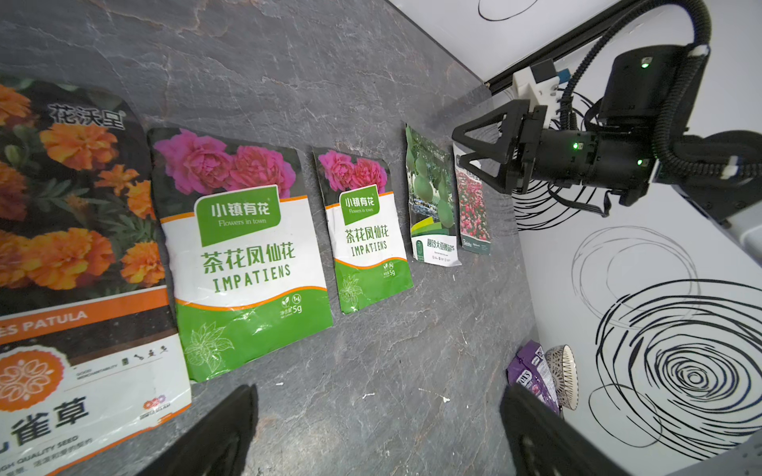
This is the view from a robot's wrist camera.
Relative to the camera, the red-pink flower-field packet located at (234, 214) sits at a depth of 185 mm.
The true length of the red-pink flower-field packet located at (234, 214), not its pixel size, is 146 mm.
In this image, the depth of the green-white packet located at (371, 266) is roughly 273 mm.
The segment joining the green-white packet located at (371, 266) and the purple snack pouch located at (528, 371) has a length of 410 mm.
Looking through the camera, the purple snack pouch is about 491 mm away.
